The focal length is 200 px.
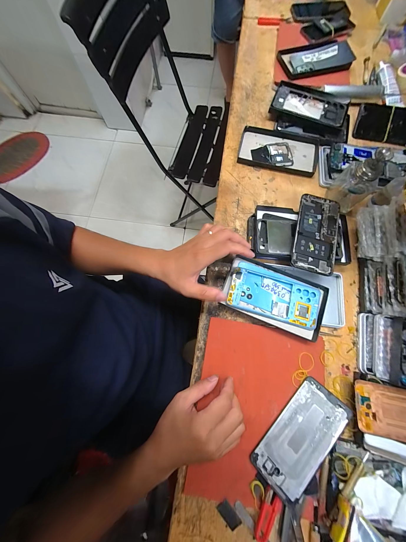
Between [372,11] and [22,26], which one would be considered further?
[22,26]

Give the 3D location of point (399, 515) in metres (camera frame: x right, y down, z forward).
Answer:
(0.268, 0.332, 0.272)

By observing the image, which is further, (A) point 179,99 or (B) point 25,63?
(A) point 179,99

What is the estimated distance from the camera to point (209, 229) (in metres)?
0.34

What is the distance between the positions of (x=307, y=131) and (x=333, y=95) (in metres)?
0.10

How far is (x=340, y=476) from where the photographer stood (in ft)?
0.96

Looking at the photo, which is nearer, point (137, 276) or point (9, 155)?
point (137, 276)

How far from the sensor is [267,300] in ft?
1.17

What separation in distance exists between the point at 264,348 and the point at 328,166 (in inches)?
15.86

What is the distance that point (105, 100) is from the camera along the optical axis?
1.19 meters

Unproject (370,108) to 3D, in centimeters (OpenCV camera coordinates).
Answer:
(38.2, -37.0, 45.5)

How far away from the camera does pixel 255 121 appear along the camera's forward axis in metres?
0.49

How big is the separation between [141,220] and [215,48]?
50.24 inches

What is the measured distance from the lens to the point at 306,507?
0.29m

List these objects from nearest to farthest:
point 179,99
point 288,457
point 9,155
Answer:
point 288,457
point 9,155
point 179,99

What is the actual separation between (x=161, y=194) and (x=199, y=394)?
1158 mm

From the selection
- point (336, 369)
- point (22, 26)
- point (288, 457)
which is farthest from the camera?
point (22, 26)

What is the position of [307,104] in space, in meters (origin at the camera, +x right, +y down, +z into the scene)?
(0.249, -0.398, 0.479)

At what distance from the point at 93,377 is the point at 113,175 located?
1.24 meters

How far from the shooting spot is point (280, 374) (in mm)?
335

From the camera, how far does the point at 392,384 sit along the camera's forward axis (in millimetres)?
308

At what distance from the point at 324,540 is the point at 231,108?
0.81 metres

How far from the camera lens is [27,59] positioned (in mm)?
1052
